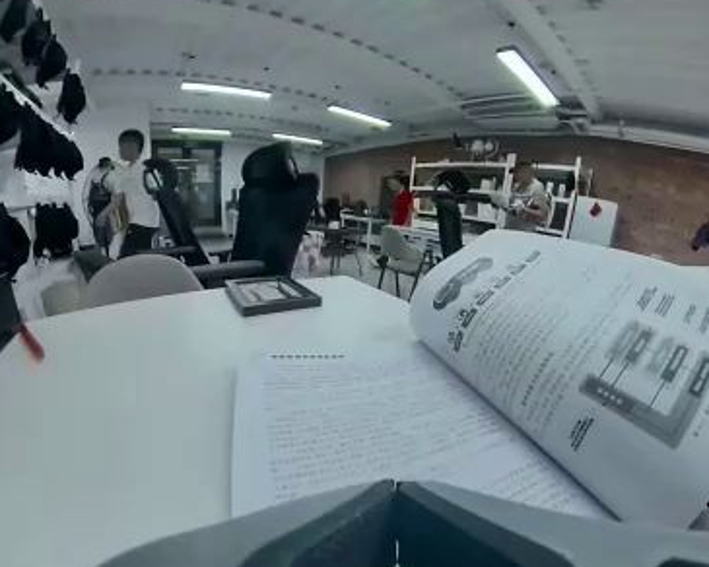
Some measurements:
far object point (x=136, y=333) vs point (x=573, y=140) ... point (x=573, y=140)
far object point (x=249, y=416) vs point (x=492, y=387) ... point (x=492, y=387)
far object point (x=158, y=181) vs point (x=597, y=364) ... point (x=158, y=181)
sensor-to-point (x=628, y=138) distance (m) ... 2.683
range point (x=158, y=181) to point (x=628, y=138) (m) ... 4.703
